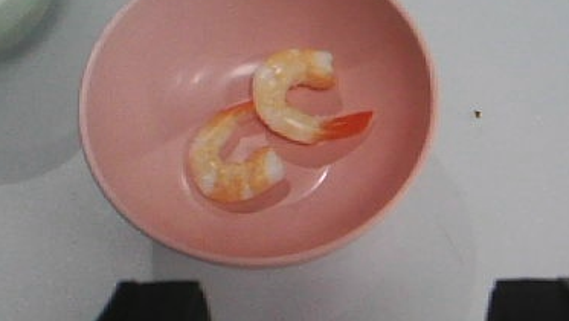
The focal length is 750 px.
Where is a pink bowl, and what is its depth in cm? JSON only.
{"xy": [177, 55], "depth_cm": 31.6}
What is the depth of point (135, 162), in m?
0.304
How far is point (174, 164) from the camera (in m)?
0.319
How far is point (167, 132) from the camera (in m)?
0.321
